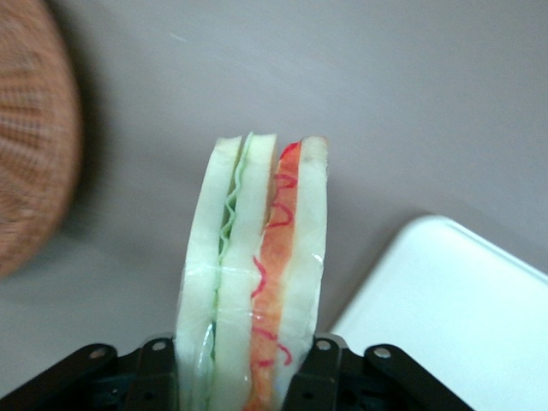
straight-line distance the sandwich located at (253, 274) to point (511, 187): 10.9 inches
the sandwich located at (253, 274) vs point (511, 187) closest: the sandwich located at (253, 274)
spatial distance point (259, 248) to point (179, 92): 8.1 inches
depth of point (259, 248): 4.6 inches
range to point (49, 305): 12.8 inches
